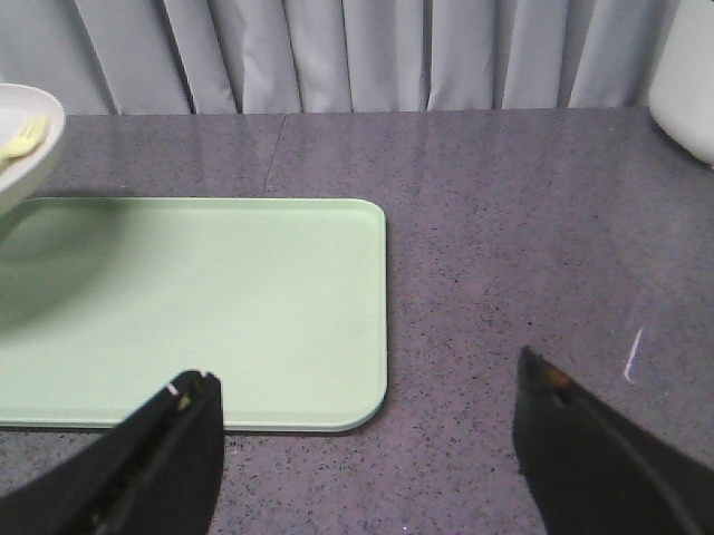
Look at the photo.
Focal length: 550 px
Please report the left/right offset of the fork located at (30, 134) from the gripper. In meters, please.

left 0.268 m

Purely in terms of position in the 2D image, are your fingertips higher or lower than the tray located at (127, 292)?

lower

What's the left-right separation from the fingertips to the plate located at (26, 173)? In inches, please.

left 9.4 in

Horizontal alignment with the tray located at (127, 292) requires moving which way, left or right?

left

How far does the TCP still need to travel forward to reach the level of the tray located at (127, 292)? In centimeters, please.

31.4 cm

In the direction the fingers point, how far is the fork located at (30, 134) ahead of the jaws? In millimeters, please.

356 mm

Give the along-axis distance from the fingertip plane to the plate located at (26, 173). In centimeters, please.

29.2 cm

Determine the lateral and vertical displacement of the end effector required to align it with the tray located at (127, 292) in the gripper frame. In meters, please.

left 0.191 m and down 0.117 m

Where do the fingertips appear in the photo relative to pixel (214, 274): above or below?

below

